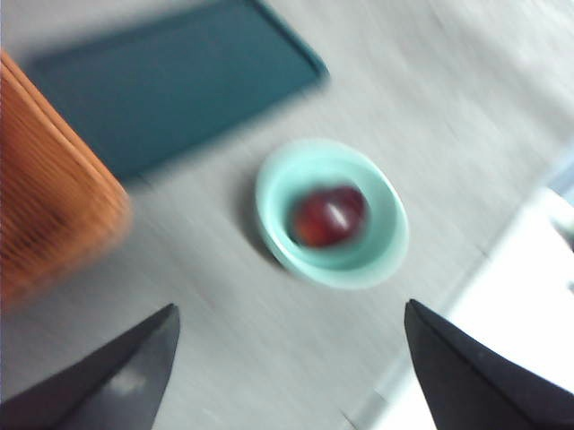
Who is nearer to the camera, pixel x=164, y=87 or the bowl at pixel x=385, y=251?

The nearer one is the bowl at pixel x=385, y=251.

